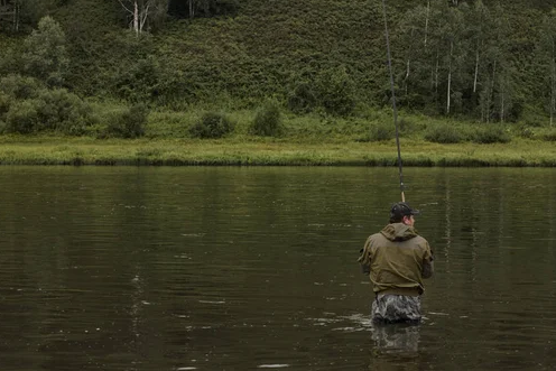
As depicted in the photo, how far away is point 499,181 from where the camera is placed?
5886 cm

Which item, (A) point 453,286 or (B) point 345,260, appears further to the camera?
(B) point 345,260

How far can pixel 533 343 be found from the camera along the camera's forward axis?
16.1 meters

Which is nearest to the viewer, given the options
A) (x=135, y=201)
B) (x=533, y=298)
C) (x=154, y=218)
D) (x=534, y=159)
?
(x=533, y=298)

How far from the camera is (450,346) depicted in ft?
51.8

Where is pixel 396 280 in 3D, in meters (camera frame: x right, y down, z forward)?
(1.87, 1.50, 16.32)

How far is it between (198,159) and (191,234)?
4152 centimetres

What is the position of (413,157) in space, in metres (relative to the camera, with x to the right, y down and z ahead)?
(9.58, -1.99, 73.44)

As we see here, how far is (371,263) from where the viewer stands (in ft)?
54.4

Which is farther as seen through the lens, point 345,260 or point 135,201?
point 135,201

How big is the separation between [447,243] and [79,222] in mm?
12905

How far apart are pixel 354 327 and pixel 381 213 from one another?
21.8 meters

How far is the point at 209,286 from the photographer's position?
21784 mm

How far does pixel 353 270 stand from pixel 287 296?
431 centimetres

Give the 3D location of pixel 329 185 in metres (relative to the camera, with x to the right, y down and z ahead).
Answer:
(2.68, 0.00, 54.31)

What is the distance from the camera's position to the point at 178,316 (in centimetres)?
1817

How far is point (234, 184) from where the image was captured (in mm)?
54254

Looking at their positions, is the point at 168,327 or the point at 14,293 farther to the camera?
the point at 14,293

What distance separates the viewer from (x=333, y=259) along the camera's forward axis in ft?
87.2

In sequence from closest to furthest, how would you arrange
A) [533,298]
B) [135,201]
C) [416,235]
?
[416,235] < [533,298] < [135,201]

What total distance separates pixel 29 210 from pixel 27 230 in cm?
704

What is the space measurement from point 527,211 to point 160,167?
113ft

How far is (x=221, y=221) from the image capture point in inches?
1431
